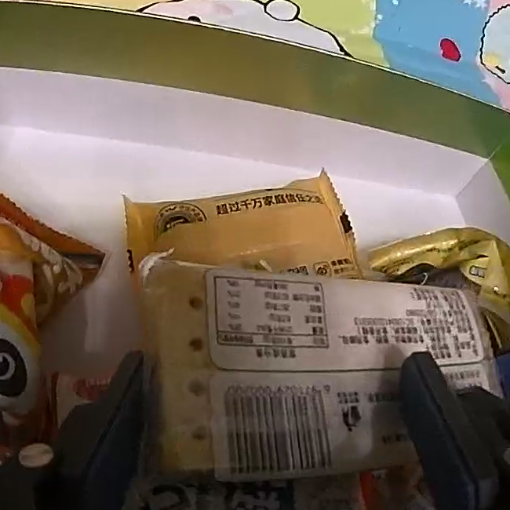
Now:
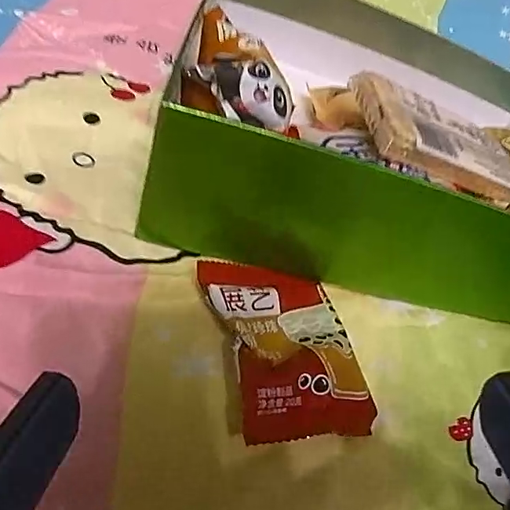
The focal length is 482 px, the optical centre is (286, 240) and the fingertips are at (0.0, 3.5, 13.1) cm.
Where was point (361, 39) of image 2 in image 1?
[226, 89]
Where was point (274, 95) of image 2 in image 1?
out of view
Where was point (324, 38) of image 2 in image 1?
[162, 94]
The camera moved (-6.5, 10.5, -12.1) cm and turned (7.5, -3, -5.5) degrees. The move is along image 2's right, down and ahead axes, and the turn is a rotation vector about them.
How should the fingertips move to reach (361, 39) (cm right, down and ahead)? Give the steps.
In image 1: (226, 89)
Lens distortion: too large to triangulate
Estimated depth ≈ 32.3 cm
Right of the camera ≈ 5.4 cm
Down from the camera ≈ -14.4 cm
Offset = (right, down, depth) − fingertips = (5.4, -14.4, 32.3) − (0.0, 3.5, 13.1) = (5.4, -17.9, 19.2) cm
Between the fingers? no
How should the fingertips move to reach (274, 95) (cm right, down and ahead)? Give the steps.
In image 1: out of view, so can't triangulate
Estimated depth ≈ 21.9 cm
Right of the camera ≈ -0.6 cm
Down from the camera ≈ -6.8 cm
Offset = (right, down, depth) − fingertips = (-0.6, -6.8, 21.9) − (0.0, 3.5, 13.1) = (-0.6, -10.3, 8.8) cm
Between the fingers? no
